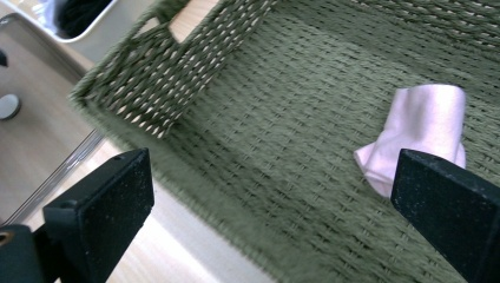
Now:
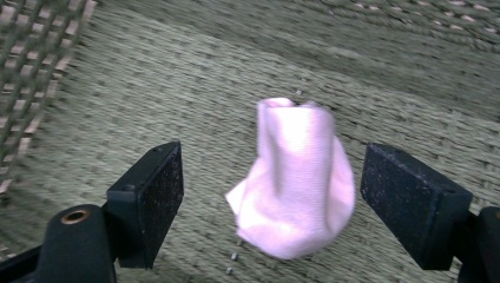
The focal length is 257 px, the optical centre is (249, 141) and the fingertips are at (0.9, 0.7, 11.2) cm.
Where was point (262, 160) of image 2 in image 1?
[390, 130]
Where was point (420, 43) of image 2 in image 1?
out of view
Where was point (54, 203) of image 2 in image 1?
[212, 134]
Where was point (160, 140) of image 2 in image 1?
[304, 106]
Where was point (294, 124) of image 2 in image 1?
[443, 94]
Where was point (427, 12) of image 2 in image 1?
out of view
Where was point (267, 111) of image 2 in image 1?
[415, 88]
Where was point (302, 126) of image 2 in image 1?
[449, 96]
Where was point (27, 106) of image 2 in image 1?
[214, 64]
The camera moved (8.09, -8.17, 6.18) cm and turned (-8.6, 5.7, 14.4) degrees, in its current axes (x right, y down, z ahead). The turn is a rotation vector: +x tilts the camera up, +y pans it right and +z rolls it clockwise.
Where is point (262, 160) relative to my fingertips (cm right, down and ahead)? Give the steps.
In image 1: (390, 130)
Lens distortion: small
With the camera's turn undone = (390, 130) rotated by (8.6, -5.7, -14.4) degrees = (350, 61)
Shift in y = 61 − 160 = -99 px
Pixels from centre = 61 − 141 = -80 px
Depth = (focal length × move down − pixels from centre × move ahead) / shift = (257 × (-8.17) − (-80) × 6.18) / (-99) = (-2099.69 − (-494.4)) / (-99) = -1605.29 / (-99) = 16.2 cm
Right of the camera = (x − centre x) × depth / focal length = (262 − 249) × 16.2 / 257 = 0.8 cm
Down from the camera = (y − centre y) × depth / focal length = (160 − 141) × 16.2 / 257 = 1.2 cm
Offset = (right, down, depth) − fingertips = (0.8, 1.2, 16.2) − (0.9, 0.7, 11.2) = (-0.1, 0.5, 5.0) cm
Between the fingers? no
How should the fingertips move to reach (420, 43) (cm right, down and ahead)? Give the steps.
In image 1: out of view, so can't triangulate
Depth ≈ 17.2 cm
Right of the camera ≈ 11.6 cm
Down from the camera ≈ -6.6 cm
Offset = (right, down, depth) − fingertips = (11.6, -6.6, 17.2) − (0.9, 0.7, 11.2) = (10.7, -7.3, 6.0) cm
Between the fingers? no
